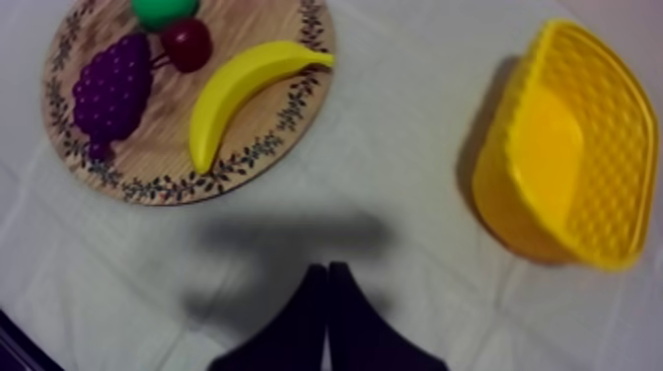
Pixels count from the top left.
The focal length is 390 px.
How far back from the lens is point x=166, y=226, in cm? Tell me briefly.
Seen from the camera, point x=166, y=226 lies at a depth of 29.8 cm.
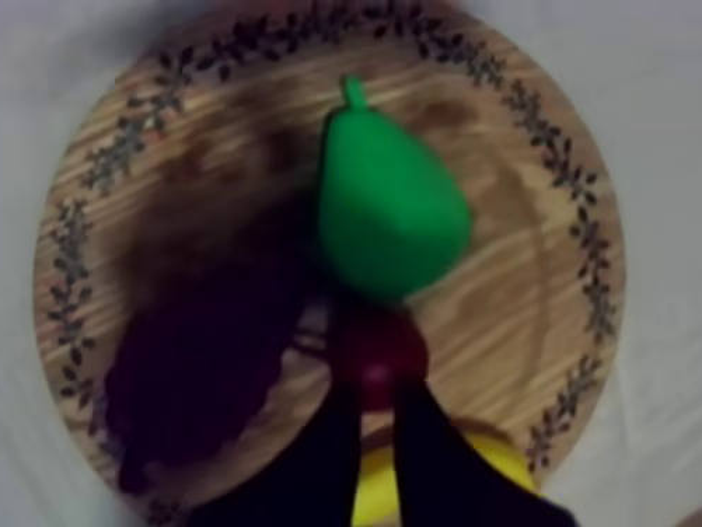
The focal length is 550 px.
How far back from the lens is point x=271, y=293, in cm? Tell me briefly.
Seen from the camera, point x=271, y=293 lies at a depth of 24.9 cm.
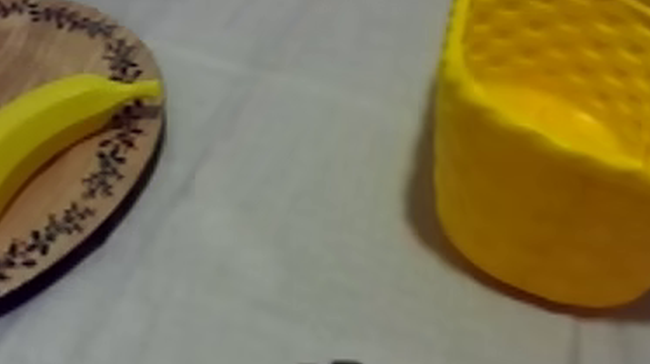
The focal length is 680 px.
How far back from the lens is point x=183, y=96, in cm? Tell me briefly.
Seen from the camera, point x=183, y=96 lies at a depth of 41.4 cm.
